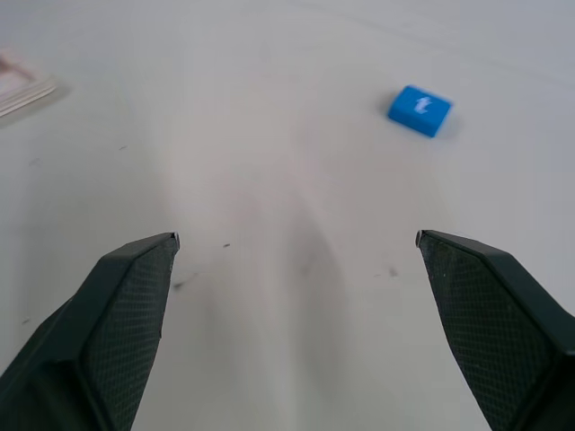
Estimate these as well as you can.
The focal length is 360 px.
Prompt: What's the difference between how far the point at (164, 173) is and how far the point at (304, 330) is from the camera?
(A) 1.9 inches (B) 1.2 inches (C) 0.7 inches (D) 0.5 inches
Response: (A)

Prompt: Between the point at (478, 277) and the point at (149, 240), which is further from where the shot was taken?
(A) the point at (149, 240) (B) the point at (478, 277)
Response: (A)

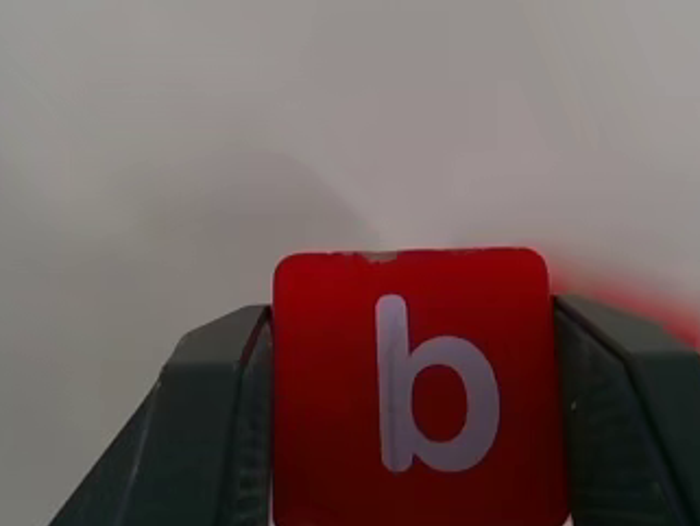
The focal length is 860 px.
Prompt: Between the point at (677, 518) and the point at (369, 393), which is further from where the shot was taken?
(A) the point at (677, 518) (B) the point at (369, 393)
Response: (B)

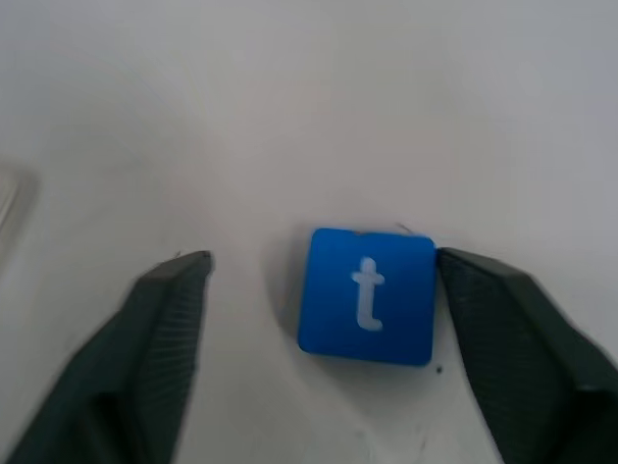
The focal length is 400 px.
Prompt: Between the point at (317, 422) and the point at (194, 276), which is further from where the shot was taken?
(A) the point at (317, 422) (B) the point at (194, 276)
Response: (A)

